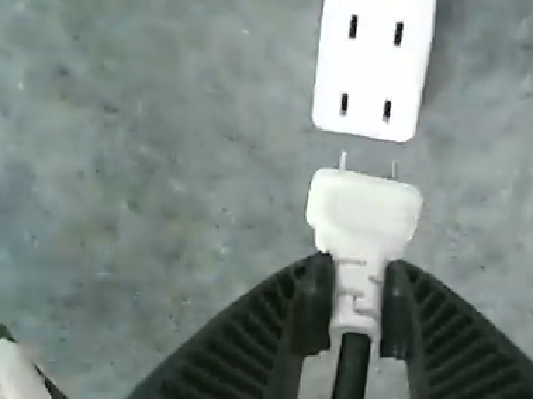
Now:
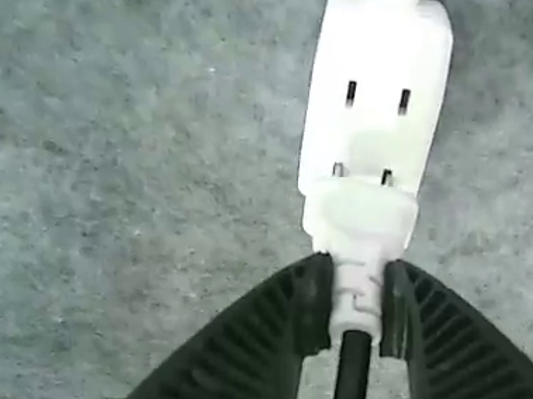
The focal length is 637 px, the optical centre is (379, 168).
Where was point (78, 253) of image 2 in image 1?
[123, 211]
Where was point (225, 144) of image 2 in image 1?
[257, 101]
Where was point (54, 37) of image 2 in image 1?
[115, 5]
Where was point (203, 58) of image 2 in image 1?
[239, 21]
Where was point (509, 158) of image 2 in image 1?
[503, 106]
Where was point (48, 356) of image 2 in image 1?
[91, 319]
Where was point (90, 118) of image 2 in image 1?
[142, 79]
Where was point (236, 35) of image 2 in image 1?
out of view
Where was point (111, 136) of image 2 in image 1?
[159, 95]
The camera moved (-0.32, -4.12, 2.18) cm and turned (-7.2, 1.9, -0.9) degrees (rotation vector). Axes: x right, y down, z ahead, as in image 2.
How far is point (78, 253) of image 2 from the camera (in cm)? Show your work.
Same point in image 1: (123, 211)
Lens distortion: small
Without the rotation = (123, 211) rotated by (7.2, -1.9, 0.9) degrees = (98, 127)
Shift in y = 127 - 253 = -126 px
Pixels from centre = 127 - 168 = -41 px
Depth = (focal length * move down - pixels from centre * move ahead) / shift = (637 * (-4.12) - (-41) * 2.18) / (-126) = (-2624.44 - (-89.38)) / (-126) = -2535.06 / (-126) = 20.1 cm
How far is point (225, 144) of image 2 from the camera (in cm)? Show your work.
Same point in image 1: (257, 101)
Lens distortion: small
Without the rotation = (257, 101) rotated by (7.2, -1.9, 0.9) degrees = (234, 16)
Shift in y = 16 - 144 = -128 px
Pixels from centre = 16 - 168 = -152 px
Depth = (focal length * move down - pixels from centre * move ahead) / shift = (637 * (-4.12) - (-152) * 2.18) / (-128) = (-2624.44 - (-331.36)) / (-128) = -2293.08 / (-128) = 17.9 cm
